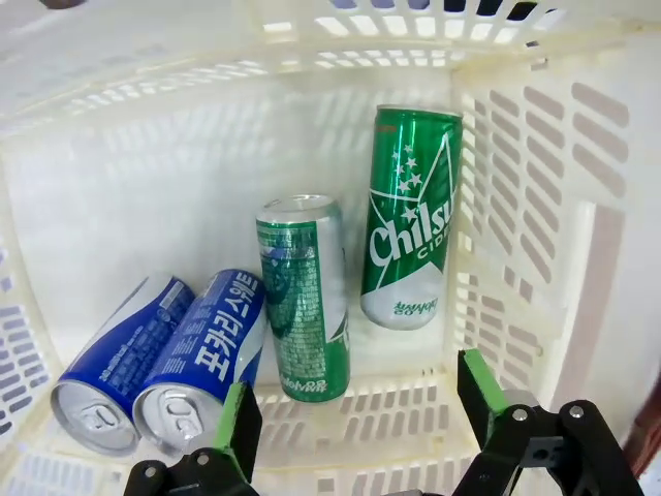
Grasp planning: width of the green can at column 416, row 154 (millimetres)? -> Roughly 48 mm
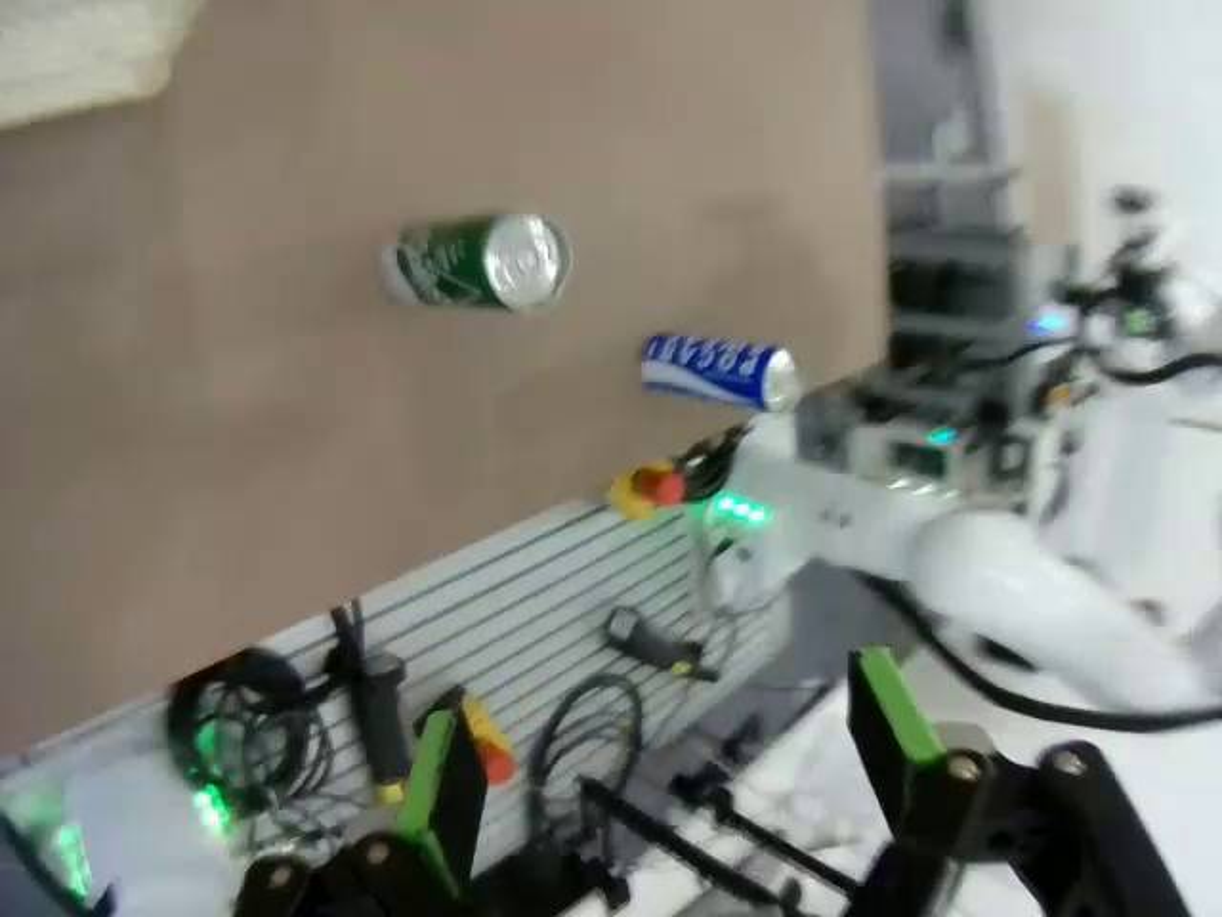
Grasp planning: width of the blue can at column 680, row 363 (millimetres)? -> Roughly 49 mm
